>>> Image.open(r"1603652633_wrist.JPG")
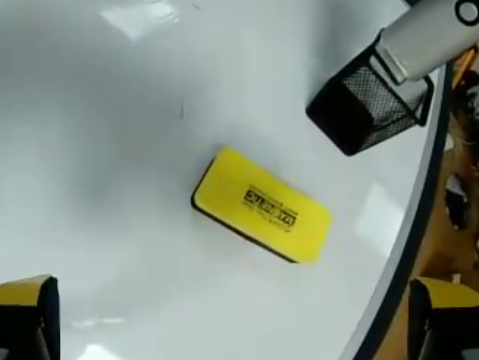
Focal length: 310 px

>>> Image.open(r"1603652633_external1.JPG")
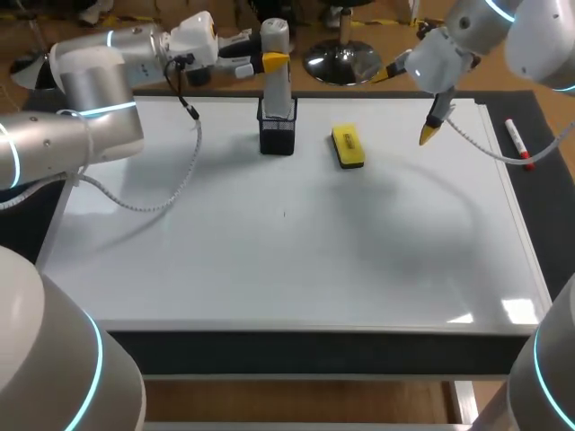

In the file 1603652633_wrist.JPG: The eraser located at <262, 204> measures 51 mm across.
